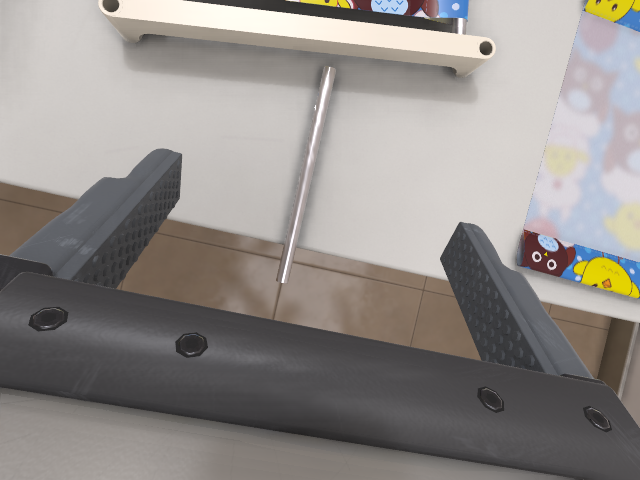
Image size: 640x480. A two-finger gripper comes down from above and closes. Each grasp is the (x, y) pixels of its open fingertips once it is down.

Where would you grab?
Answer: [[283, 171], [325, 181]]

